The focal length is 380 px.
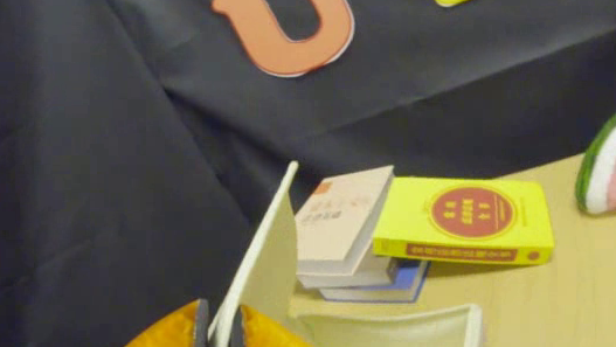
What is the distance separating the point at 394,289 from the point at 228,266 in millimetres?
619

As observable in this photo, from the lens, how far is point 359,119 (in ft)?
2.875

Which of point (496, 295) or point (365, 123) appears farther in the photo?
point (365, 123)

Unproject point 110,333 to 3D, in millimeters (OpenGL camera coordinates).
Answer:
(-457, -478, -762)

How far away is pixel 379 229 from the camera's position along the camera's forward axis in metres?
0.552

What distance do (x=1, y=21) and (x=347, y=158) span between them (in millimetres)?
977

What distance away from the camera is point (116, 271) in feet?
2.643

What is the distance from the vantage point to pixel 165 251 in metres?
0.910

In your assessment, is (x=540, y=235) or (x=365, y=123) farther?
(x=365, y=123)

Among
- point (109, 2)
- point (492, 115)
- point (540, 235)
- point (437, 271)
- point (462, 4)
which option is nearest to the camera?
point (540, 235)

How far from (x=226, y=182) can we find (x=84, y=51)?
0.587 metres

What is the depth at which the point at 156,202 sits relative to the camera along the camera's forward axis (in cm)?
91.4

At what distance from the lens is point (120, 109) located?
872mm

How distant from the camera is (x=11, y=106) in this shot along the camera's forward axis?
653 millimetres

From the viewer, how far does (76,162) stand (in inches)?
30.29

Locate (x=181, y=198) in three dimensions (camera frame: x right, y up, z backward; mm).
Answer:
(-335, -80, -972)

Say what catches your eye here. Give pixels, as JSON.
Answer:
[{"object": "pale wooden table", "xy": [583, 313]}, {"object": "lid", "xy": [262, 256]}]

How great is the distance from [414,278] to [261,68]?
65.7cm
